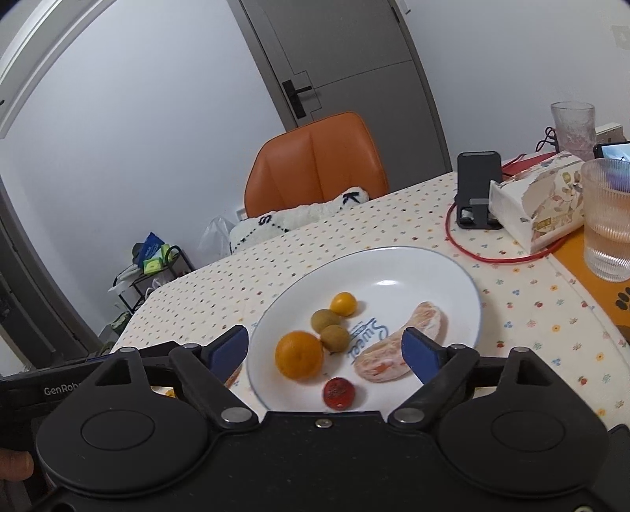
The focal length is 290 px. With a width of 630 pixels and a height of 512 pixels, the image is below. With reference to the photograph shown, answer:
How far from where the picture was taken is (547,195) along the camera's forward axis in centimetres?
22.4

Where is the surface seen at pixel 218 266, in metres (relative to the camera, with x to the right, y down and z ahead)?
(-0.213, 0.011, 0.569)

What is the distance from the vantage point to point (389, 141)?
63.70 inches

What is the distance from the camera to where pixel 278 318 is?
297mm

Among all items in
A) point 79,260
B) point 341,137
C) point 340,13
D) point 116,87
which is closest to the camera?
point 341,137

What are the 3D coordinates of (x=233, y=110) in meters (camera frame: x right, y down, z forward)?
(-0.528, -0.878, 1.502)

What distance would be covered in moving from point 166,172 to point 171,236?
18.43 inches

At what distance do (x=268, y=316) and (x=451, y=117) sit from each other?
1.54 metres

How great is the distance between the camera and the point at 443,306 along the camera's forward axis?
0.790 ft

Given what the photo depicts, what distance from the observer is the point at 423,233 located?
14.95 inches

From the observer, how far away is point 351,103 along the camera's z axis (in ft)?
4.93

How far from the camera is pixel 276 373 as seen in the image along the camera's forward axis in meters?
0.24

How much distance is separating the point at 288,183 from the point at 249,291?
20.76 inches

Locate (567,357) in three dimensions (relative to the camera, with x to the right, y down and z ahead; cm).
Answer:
(18.4, 7.4, 15.6)

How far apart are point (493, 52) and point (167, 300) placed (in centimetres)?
125.7

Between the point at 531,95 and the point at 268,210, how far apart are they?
0.96 meters

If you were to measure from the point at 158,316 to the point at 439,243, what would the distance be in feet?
1.64

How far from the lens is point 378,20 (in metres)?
1.24

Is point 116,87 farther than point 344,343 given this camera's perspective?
Yes

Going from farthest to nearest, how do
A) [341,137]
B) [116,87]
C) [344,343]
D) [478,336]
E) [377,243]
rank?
1. [116,87]
2. [341,137]
3. [377,243]
4. [344,343]
5. [478,336]

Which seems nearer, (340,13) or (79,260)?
(340,13)

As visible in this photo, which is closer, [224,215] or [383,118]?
[383,118]

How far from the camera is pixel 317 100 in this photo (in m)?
1.49
